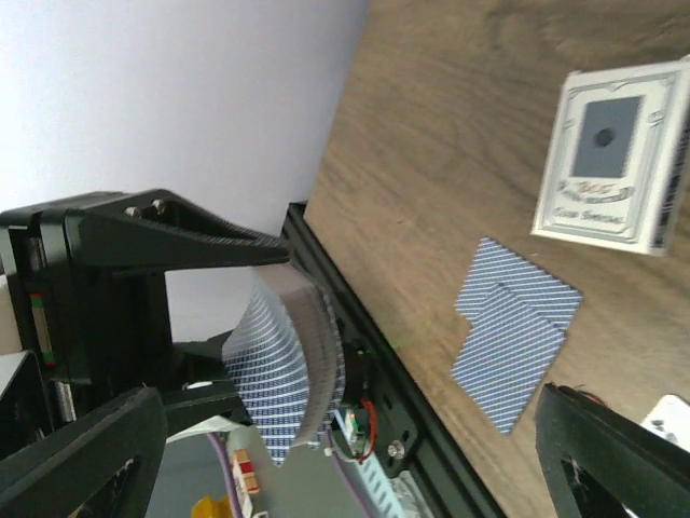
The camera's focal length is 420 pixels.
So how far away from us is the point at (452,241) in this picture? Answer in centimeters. 33.7 cm
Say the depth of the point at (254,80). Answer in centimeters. 52.9 cm
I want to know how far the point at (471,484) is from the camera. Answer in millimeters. 304 mm
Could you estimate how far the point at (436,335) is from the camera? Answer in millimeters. 347 mm
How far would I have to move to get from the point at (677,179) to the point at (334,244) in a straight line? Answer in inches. 14.1 in
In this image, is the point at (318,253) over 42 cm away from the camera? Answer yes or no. yes
